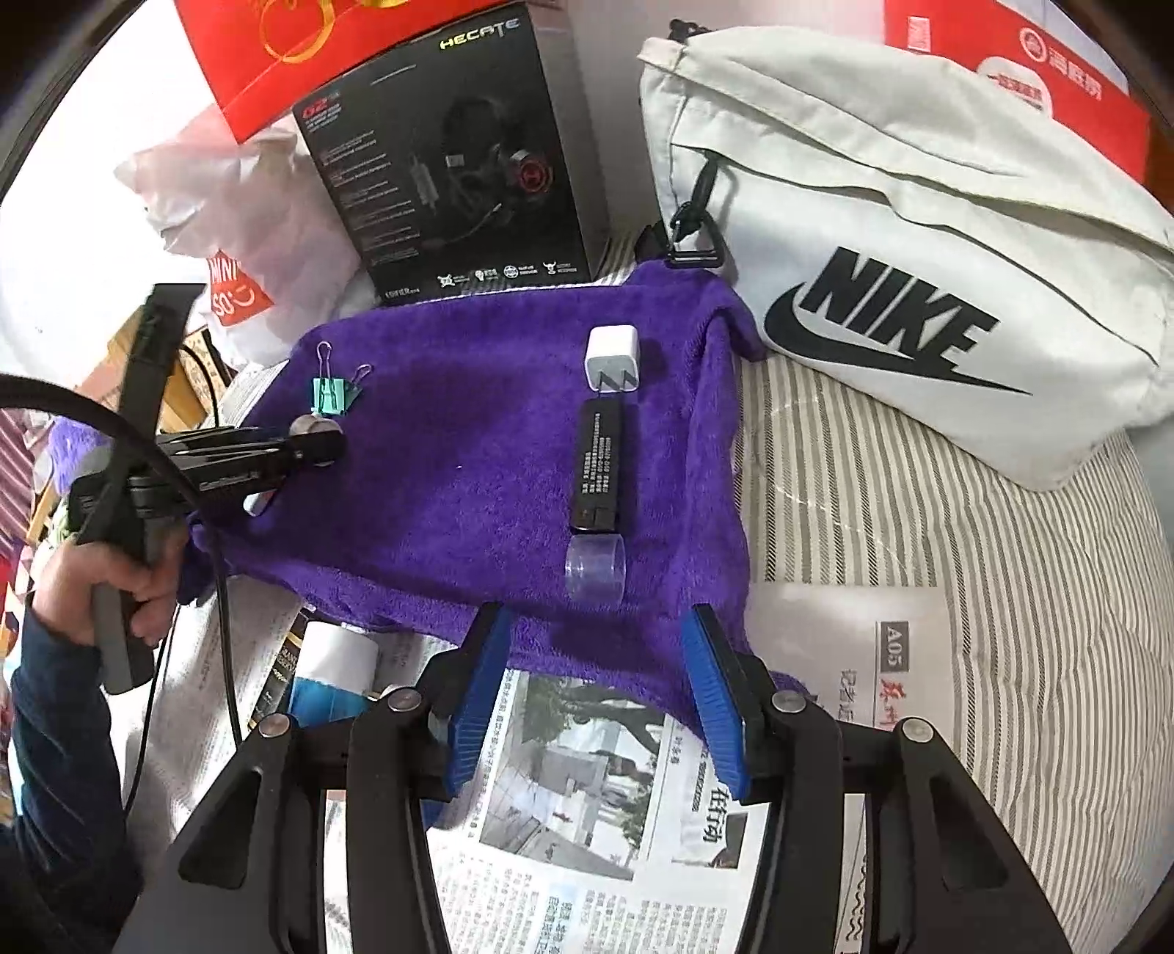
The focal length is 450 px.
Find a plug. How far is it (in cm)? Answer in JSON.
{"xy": [613, 358], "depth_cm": 22.7}
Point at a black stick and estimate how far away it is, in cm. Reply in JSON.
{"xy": [600, 466], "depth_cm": 20.4}
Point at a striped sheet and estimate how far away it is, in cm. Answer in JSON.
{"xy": [954, 557], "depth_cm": 16.1}
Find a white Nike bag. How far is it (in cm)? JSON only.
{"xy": [916, 243], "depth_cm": 13.5}
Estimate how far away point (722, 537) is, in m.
0.154
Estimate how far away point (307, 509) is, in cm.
24.2
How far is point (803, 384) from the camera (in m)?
0.234
